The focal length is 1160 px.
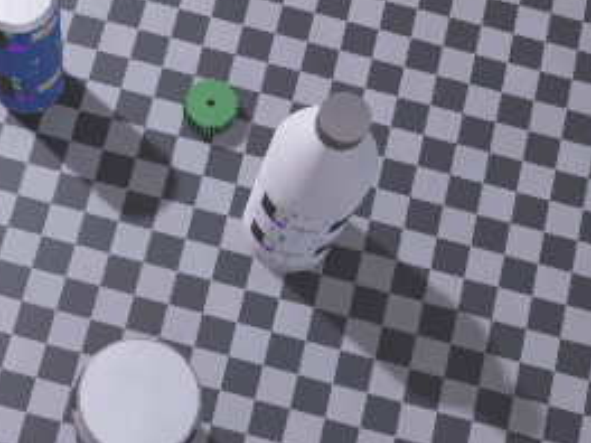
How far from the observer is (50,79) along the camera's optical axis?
0.804 meters

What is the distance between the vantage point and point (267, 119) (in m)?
0.873

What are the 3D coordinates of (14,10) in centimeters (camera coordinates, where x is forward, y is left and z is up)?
(72.1, 17.5, 13.3)

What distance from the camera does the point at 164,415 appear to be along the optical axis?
0.648m

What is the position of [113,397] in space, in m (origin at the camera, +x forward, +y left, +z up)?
(0.647, 0.103, -0.099)

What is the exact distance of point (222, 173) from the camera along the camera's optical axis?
854 millimetres

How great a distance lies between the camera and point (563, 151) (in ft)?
2.963

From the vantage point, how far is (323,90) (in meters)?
0.887

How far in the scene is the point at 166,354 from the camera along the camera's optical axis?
25.97 inches

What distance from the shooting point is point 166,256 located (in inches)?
32.55

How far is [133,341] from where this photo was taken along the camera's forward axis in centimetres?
65.9

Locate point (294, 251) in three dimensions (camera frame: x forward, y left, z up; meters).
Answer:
(0.791, 0.001, -0.020)
